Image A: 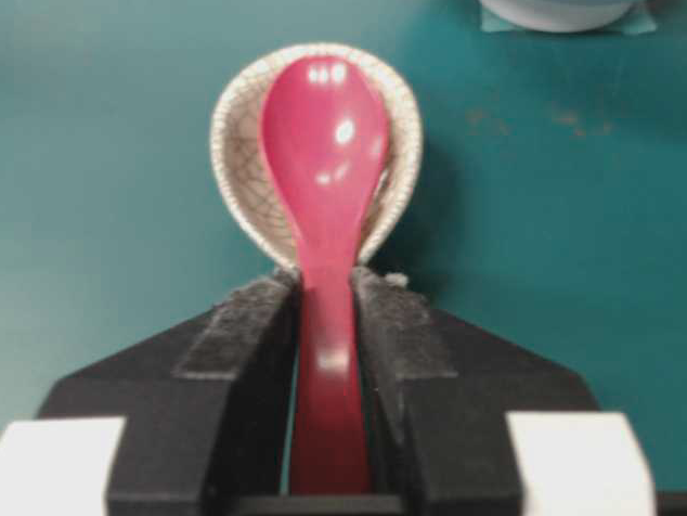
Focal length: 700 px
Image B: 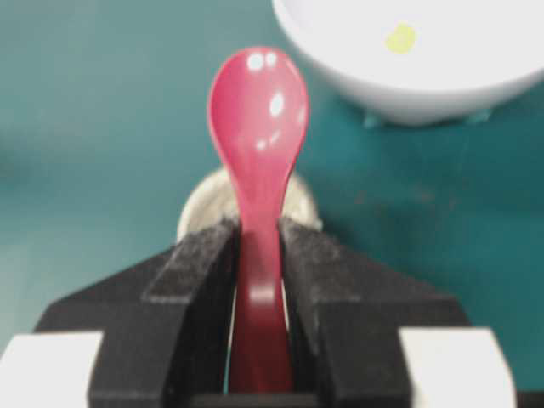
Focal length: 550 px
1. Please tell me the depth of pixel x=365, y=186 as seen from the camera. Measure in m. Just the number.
0.284
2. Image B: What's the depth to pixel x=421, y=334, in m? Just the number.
0.079
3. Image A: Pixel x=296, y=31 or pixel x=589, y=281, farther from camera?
pixel x=296, y=31
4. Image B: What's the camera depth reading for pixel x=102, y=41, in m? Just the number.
0.374
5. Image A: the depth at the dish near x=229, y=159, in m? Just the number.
0.209
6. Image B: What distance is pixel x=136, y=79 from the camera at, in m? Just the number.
0.349
